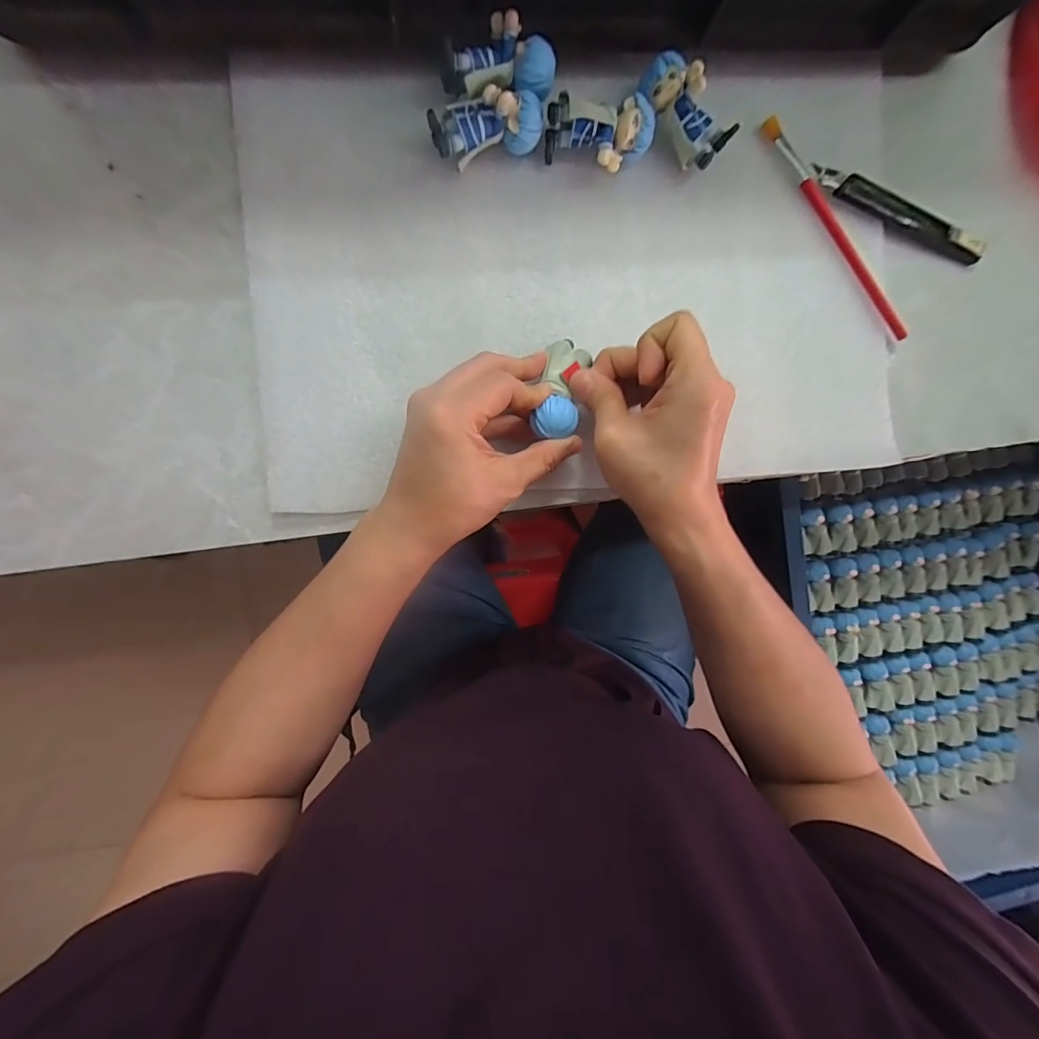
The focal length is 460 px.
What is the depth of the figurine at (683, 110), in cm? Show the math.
Edge pixels: (658, 54), (716, 155)
Physical size across the view ≈ 6.8 cm
Size in pixels = √((716 - 658)² + (155 - 54)²) = 116 px
Distance from the camera = focal length · physical size / size in pixels = 460 · 6.8 / 116 = 27.0 cm
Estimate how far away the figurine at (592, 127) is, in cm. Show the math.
Edge pixels: (544, 132), (654, 132)
Physical size across the view ≈ 6.5 cm
Size in pixels = 654 - 544 = 110 px
Distance from the camera = focal length · physical size / size in pixels = 460 · 6.5 / 110 = 27.2 cm
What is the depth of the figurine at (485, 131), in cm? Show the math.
Edge pixels: (431, 137), (543, 110)
Physical size across the view ≈ 6.4 cm
Size in pixels = √((543 - 431)² + (137 - 110)²) = 115 px
Distance from the camera = focal length · physical size / size in pixels = 460 · 6.4 / 115 = 25.6 cm
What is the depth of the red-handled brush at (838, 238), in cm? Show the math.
Edge pixels: (764, 120), (906, 339)
Physical size across the view ≈ 17.0 cm
Size in pixels = √((906 - 764)² + (339 - 120)²) = 261 px
Distance from the camera = focal length · physical size / size in pixels = 460 · 17.0 / 261 = 30.0 cm
